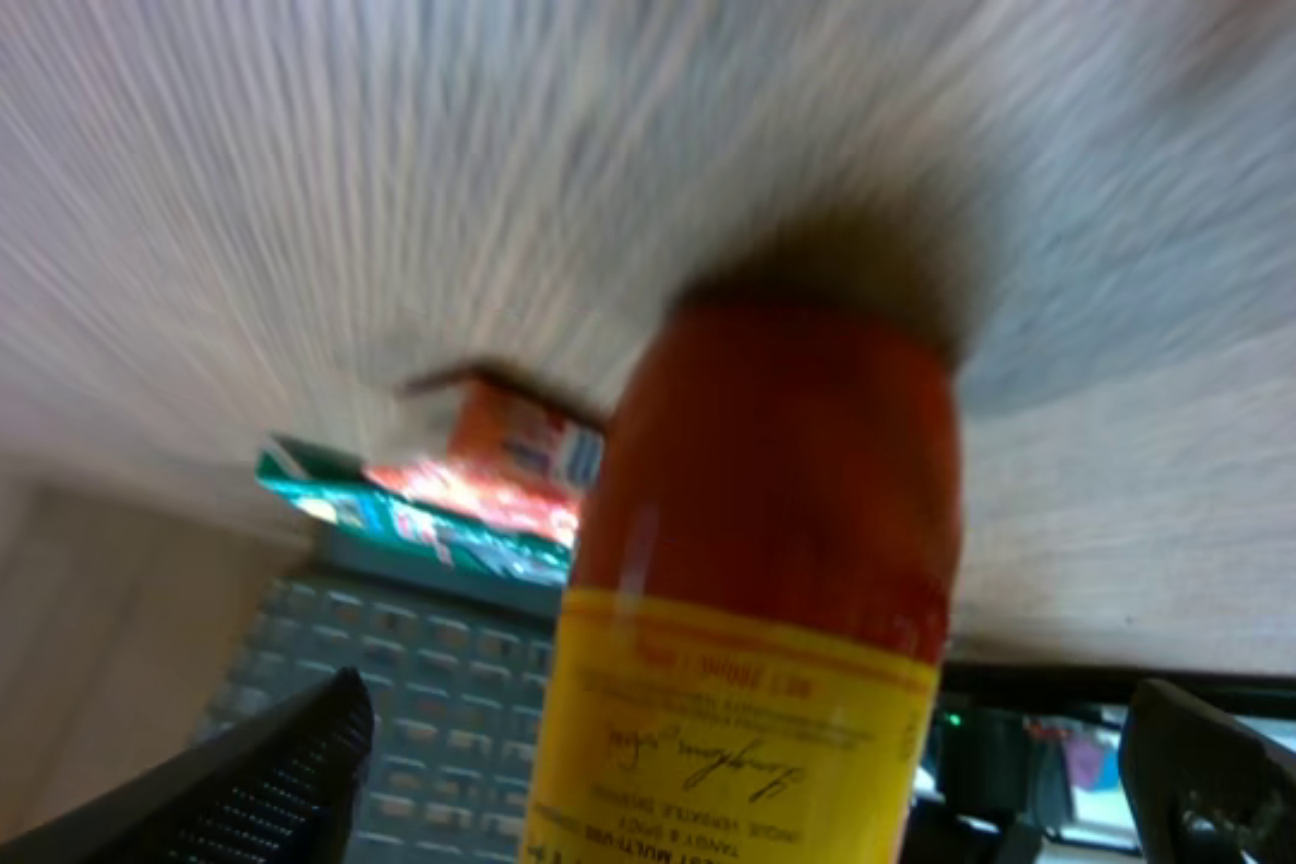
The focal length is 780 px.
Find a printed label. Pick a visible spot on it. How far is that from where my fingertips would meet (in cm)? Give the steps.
Where the fingertips would meet: at (744, 715), depth ≈ 9.5 cm
Printed label: at (735, 730), depth ≈ 9.7 cm
Forward = object depth - fingertip depth = 9.7 - 9.5 = 0.2 cm
Right of the fingertips ≈ -0.1 cm
Down from the fingertips ≈ 0.3 cm
Straight-line distance = √(forward² + right² + down²) = √(0.2² + (-0.1)² + 0.3²) = 0.4 cm
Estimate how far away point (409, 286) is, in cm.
14.8
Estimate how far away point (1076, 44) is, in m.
0.070
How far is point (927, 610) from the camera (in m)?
0.110
